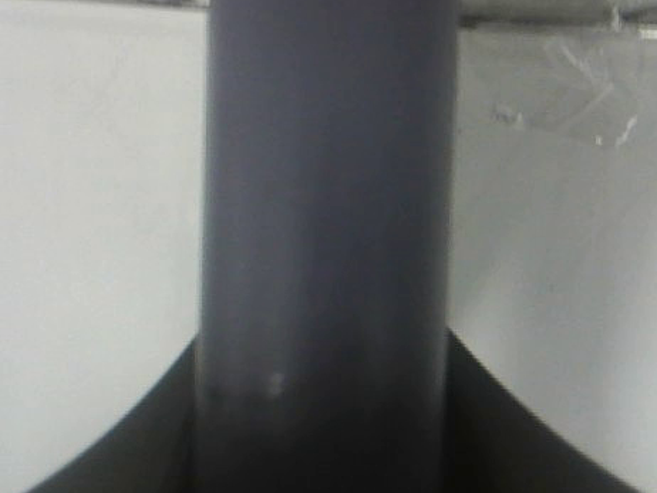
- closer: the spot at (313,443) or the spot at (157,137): The spot at (313,443)
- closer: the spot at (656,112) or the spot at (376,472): The spot at (376,472)
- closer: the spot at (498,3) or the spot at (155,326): The spot at (498,3)
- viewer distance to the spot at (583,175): 18.2 cm
